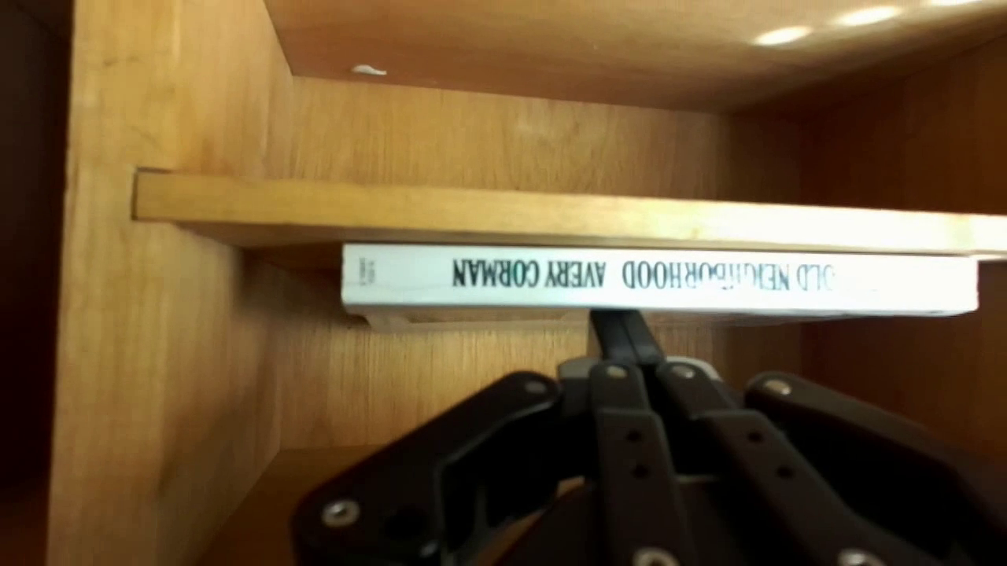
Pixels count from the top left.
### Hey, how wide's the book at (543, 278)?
1.5cm

